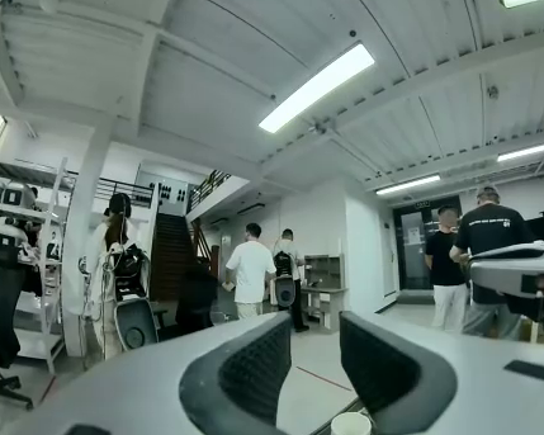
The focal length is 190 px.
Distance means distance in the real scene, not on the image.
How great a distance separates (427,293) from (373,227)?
2282mm

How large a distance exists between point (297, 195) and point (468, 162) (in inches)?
139.64

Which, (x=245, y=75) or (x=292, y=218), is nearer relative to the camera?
(x=245, y=75)

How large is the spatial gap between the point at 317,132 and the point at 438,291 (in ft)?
7.094

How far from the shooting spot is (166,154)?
102.65 inches

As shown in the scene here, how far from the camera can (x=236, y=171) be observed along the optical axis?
322.9cm

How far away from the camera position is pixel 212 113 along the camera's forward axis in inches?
88.37

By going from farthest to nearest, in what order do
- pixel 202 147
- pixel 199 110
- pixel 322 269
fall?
pixel 322 269 → pixel 202 147 → pixel 199 110

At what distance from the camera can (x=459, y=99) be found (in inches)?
51.67

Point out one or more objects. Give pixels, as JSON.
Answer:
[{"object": "white cup", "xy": [351, 434]}]

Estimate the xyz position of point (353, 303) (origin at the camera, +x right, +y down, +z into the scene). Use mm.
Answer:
(1346, 1508, 2916)

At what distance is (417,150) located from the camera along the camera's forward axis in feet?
7.920

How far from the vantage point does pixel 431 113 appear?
65.13 inches

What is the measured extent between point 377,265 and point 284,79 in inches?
149.40

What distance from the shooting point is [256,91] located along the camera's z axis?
1870 millimetres

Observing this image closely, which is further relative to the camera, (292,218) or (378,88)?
(292,218)

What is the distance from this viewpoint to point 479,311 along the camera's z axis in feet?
2.375

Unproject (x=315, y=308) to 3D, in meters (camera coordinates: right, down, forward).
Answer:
(0.745, 1.696, 3.263)
